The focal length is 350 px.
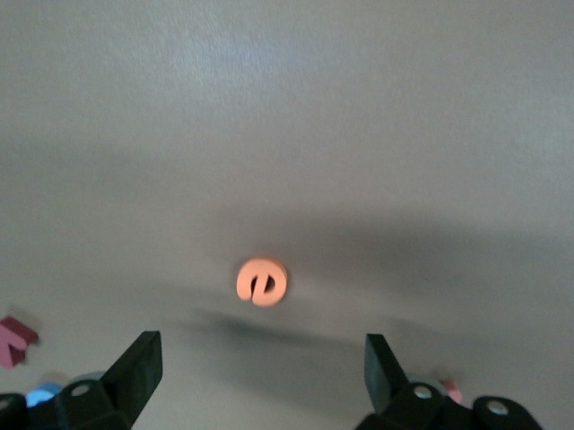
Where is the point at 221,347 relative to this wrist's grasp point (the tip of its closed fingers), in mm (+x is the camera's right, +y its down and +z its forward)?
(-28, 15, 34)

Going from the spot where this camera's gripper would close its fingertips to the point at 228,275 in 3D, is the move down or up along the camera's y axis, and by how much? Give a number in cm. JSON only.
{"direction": "up", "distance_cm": 2.7}

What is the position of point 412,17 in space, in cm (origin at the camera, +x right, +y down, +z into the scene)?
(5.7, -9.2, 15.9)

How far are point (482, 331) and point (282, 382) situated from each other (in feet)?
0.373

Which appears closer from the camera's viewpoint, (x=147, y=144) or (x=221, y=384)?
(x=147, y=144)

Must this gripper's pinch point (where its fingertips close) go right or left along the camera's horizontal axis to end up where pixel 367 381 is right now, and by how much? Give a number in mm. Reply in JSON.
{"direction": "right", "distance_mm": 43}

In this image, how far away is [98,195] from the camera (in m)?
0.186

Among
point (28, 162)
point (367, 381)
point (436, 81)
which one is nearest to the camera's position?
point (367, 381)

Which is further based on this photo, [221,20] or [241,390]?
[241,390]

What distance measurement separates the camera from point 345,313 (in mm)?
189

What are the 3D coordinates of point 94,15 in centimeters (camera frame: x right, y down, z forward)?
(-9.6, -9.9, 16.9)

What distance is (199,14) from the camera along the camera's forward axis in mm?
165

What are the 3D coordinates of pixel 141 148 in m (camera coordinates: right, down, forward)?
(-0.077, -0.035, 0.180)

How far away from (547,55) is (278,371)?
0.209 meters

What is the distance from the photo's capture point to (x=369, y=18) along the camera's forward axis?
0.160 meters

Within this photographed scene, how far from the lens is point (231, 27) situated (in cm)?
16.5

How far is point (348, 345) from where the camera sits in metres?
0.192

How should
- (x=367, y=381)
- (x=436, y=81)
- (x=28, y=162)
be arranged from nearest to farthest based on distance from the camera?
(x=367, y=381) → (x=436, y=81) → (x=28, y=162)

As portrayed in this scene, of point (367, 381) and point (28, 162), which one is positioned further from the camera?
point (28, 162)

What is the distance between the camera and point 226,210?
0.599 ft

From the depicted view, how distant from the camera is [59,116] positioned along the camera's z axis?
179mm

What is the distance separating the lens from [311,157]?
6.86 inches

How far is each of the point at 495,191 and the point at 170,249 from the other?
0.170 meters

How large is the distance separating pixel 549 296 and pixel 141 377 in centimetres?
19.8

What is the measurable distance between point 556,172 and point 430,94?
0.073m

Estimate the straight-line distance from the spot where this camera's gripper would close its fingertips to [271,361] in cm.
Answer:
4.1

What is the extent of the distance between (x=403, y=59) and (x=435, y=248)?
95 mm
